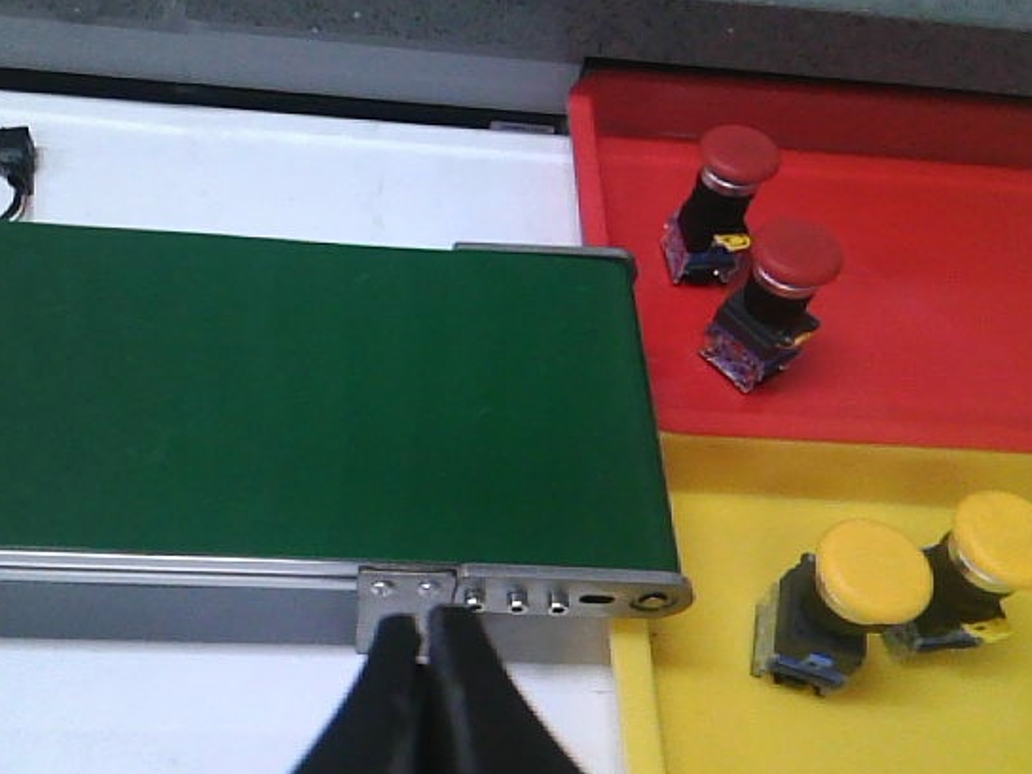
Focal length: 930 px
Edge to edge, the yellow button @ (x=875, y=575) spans 1.4 in.
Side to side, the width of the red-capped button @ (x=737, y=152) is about 1.4 in.
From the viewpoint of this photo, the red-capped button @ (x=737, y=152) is 17.0 in away.
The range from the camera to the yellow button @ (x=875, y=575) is 12.2 in.
